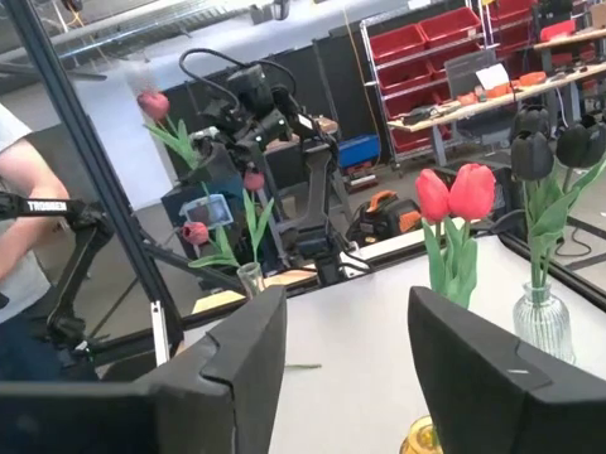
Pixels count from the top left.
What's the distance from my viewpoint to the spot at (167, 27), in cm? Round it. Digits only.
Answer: 485
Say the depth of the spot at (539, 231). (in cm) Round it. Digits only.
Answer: 40
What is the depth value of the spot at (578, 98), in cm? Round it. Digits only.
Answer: 329
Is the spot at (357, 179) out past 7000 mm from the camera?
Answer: no
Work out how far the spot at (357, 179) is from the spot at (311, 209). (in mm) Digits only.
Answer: 3615
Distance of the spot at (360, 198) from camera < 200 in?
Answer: yes
